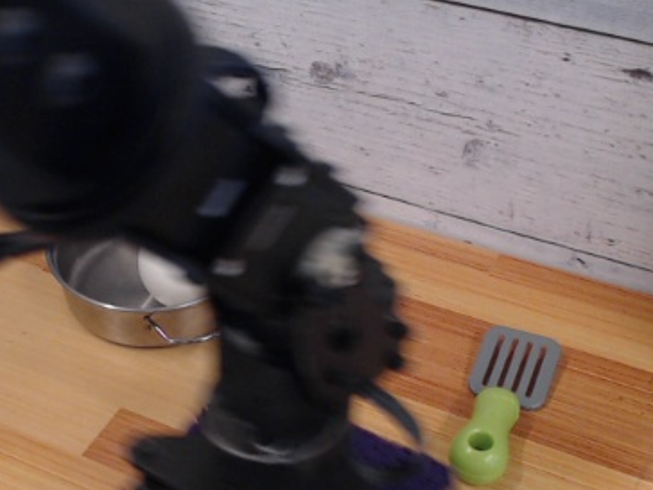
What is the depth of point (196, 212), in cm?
22.0
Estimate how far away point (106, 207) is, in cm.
18.5
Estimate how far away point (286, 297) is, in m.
0.25
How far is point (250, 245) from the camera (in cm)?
22.9
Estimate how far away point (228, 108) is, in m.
0.21
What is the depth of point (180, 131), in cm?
18.3
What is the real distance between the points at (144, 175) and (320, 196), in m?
0.06
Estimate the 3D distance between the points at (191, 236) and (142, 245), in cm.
1.2
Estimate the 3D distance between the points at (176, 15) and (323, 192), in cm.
6.4
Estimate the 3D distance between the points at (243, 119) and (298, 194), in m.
0.02
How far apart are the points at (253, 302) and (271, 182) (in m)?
0.03
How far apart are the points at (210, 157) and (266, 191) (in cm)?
1.5
